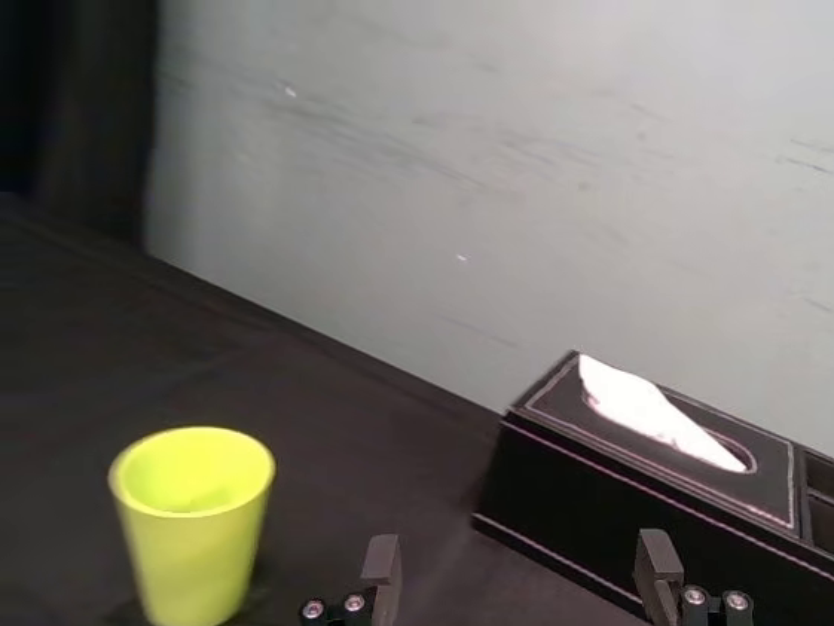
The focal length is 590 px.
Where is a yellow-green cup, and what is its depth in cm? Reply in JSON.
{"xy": [189, 486], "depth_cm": 29.3}
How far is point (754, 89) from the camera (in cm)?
58.6
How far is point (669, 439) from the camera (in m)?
0.361
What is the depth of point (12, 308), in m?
0.489
